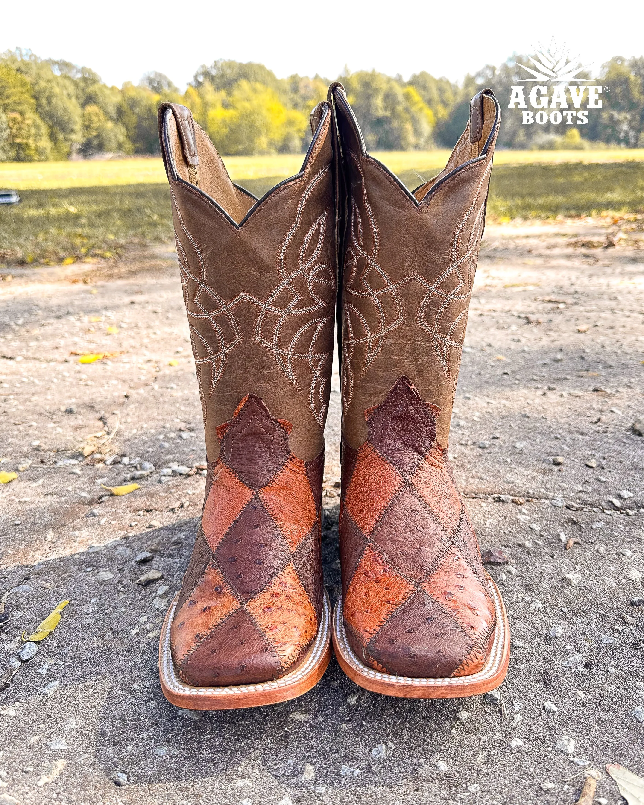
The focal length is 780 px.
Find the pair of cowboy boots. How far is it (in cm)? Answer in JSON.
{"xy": [284, 411], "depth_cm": 55.0}
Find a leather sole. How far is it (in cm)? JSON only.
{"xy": [427, 683], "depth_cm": 45.5}
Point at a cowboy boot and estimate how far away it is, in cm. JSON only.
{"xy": [406, 427], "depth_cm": 56.2}
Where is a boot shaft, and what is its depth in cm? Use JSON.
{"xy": [410, 267], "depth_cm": 52.3}
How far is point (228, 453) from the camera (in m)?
0.549
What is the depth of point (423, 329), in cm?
54.2
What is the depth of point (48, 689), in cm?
50.2
